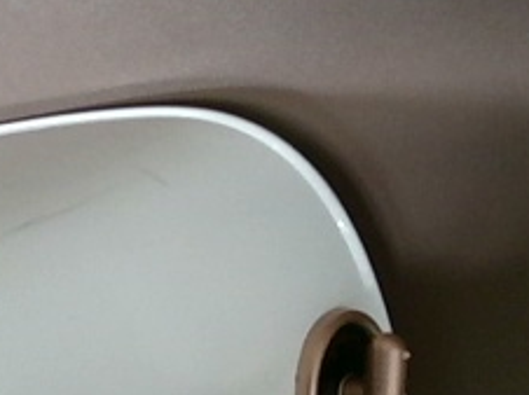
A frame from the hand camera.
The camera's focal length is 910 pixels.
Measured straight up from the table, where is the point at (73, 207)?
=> It's 7.2 cm up.
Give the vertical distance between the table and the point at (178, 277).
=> Its height is 7.1 cm.
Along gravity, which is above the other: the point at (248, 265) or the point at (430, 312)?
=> The point at (248, 265) is higher.
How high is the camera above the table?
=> The camera is at 19.9 cm.
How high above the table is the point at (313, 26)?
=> It's 0.0 cm up.
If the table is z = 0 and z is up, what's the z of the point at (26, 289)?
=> It's 9.8 cm up.
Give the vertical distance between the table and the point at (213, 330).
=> It's 7.3 cm up.
